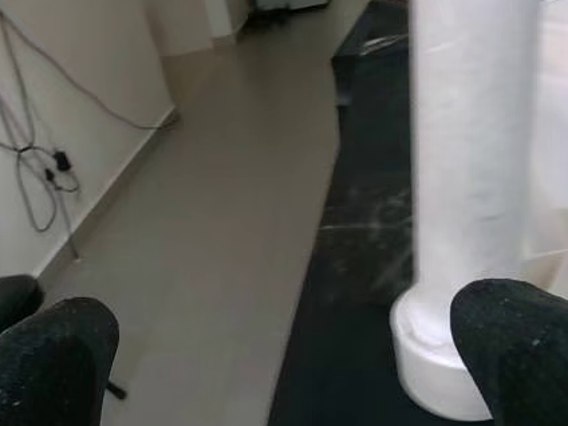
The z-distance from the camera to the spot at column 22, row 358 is 7.1 centimeters.
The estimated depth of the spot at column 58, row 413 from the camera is 7.0 centimeters.
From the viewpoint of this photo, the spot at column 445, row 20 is 15.4 centimeters away.
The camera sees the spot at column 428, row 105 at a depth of 17.1 centimeters.
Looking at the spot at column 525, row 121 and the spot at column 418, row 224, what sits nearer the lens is the spot at column 525, row 121.
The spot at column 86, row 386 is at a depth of 7.9 centimeters.
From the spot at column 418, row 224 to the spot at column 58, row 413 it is 15.5 centimeters.
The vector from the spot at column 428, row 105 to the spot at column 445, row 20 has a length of 2.6 centimeters.
